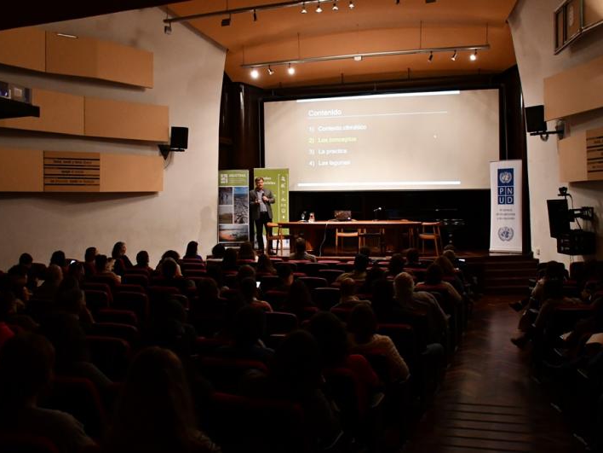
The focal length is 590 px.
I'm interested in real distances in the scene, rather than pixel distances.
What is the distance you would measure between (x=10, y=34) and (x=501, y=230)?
8505 millimetres

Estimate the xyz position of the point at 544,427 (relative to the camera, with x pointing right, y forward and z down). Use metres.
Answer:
(1.57, 3.73, 1.30)

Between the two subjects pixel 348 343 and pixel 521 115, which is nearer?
pixel 348 343

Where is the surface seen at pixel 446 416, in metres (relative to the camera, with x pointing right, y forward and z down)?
(0.99, 3.97, 1.30)

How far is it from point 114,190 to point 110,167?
38 centimetres

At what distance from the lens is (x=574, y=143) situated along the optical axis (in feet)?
27.2

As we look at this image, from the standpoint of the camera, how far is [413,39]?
38.3 feet

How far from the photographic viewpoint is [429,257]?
10.9 metres

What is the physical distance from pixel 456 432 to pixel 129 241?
772 centimetres

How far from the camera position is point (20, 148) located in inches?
345

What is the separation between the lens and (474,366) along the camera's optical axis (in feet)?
17.3

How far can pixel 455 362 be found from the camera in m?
5.45

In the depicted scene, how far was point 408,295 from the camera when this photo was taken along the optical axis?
14.3 feet

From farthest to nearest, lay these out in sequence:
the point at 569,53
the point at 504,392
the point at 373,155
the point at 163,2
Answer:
the point at 373,155, the point at 569,53, the point at 504,392, the point at 163,2

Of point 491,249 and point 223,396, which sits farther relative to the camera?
point 491,249

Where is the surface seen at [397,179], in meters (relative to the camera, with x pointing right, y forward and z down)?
(2.11, 12.85, -1.03)

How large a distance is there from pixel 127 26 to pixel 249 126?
13.6 ft

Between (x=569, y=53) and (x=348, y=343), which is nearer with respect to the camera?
(x=348, y=343)

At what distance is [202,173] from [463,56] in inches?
235

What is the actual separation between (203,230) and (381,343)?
880cm

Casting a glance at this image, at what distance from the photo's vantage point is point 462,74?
13323 millimetres

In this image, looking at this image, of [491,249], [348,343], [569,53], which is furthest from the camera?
[491,249]

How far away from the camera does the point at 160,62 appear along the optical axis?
1055cm
